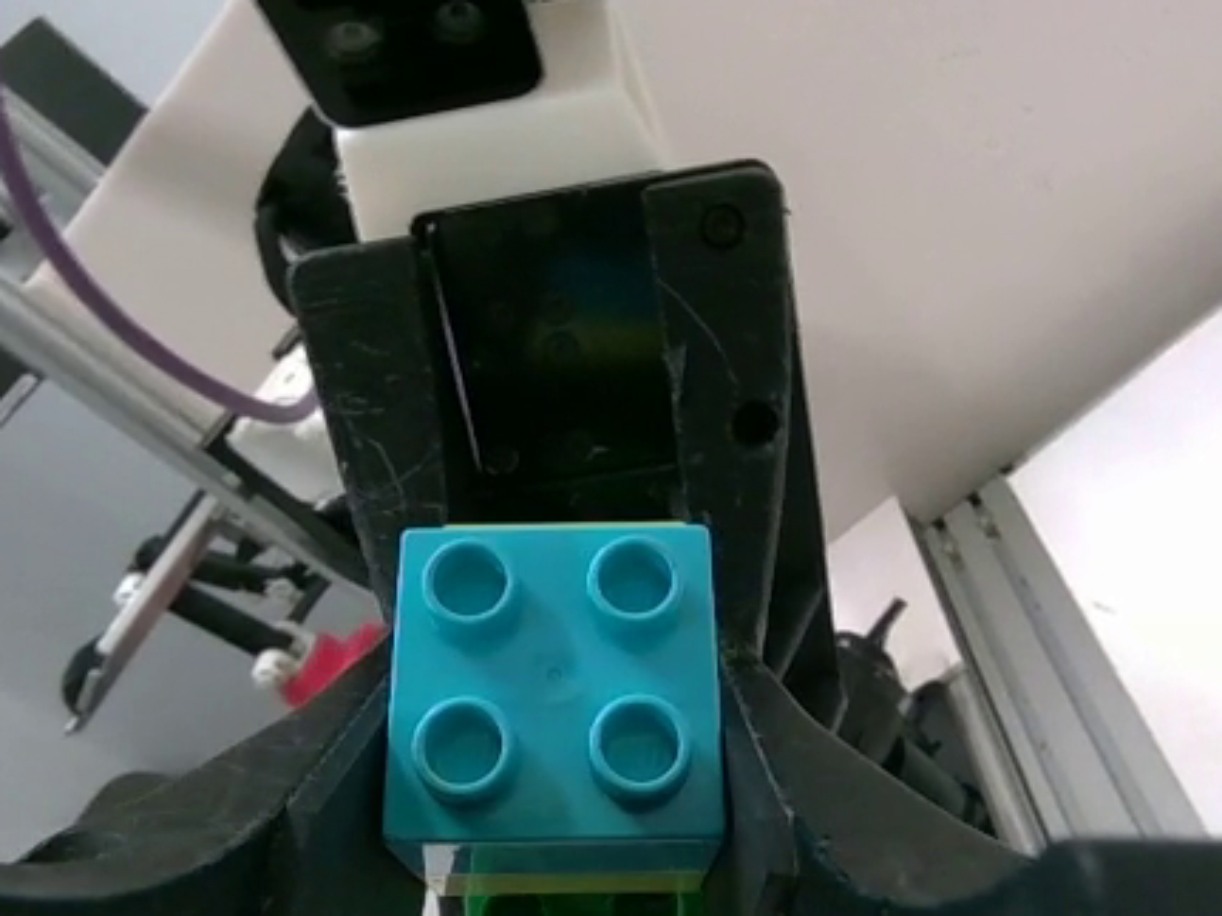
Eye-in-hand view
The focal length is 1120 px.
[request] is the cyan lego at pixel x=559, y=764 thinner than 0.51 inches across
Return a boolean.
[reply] false
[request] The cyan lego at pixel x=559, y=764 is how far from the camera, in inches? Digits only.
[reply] 4.2
